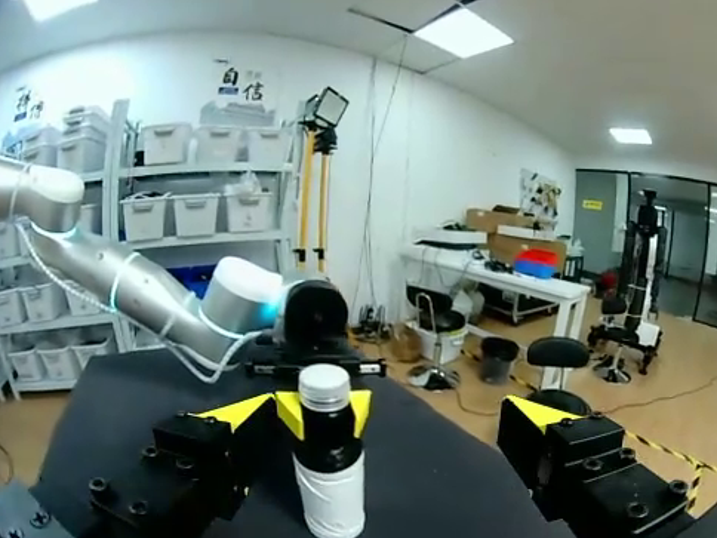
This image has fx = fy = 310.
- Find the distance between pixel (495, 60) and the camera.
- 2.15 m from the camera.
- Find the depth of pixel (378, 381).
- Roughly 0.59 m.
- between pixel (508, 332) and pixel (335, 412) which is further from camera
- Pixel (508, 332) is deeper.
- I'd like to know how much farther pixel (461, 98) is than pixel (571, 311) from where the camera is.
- I'd say 1.30 m.
